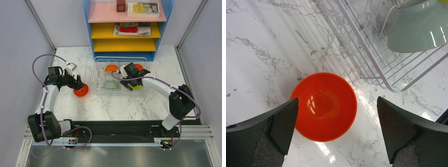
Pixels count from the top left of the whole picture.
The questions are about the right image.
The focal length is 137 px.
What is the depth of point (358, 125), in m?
0.293
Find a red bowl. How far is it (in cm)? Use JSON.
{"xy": [323, 106], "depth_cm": 26.0}
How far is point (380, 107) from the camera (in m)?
0.136
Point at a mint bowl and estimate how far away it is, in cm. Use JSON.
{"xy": [416, 31], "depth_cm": 21.1}
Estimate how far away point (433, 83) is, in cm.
34.8
